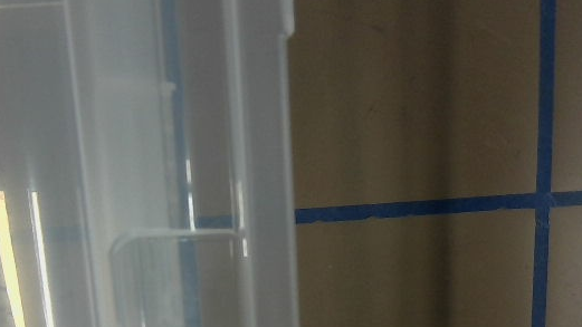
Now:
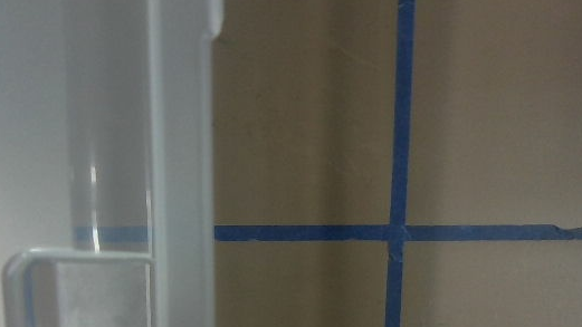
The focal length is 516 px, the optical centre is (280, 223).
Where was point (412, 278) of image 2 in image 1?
[558, 242]
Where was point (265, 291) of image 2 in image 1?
[420, 263]
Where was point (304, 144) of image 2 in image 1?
[455, 122]
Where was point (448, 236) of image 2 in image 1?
out of view
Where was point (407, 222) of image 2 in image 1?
[553, 189]
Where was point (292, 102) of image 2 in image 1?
[443, 83]
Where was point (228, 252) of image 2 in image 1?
[386, 229]
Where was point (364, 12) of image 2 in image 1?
out of view
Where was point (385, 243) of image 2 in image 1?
[533, 211]
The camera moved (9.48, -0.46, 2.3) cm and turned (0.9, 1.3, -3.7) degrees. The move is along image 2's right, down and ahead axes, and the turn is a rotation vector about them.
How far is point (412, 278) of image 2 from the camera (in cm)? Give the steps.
Same point in image 1: (558, 242)
Lens distortion: small
With the camera's turn undone = (558, 242) rotated by (-0.9, -1.3, 3.7) degrees = (541, 267)
Shift in x = 541 - 412 = 129 px
Pixels from centre = 541 - 280 = 261 px
Depth = (focal length * move right - pixels from centre * move ahead) / shift = (516 * 9.48 - 261 * 2.3) / 129 = (4891.68 - 600.3) / 129 = 4291.38 / 129 = 33.3 cm
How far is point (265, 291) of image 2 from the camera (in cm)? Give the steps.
Same point in image 1: (420, 263)
Lens distortion: small
With the camera's turn undone = (420, 263) rotated by (-0.9, -1.3, 3.7) degrees = (405, 279)
Shift in x = 405 - 265 = 140 px
Pixels from centre = 405 - 280 = 125 px
Depth = (focal length * move right - pixels from centre * move ahead) / shift = (516 * 9.48 - 125 * 2.3) / 140 = (4891.68 - 287.5) / 140 = 4604.18 / 140 = 32.9 cm
